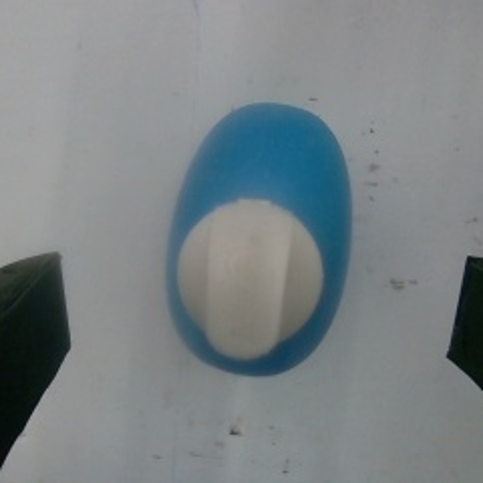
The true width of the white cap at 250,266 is 3.1 cm.
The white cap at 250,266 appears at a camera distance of 8.8 cm.
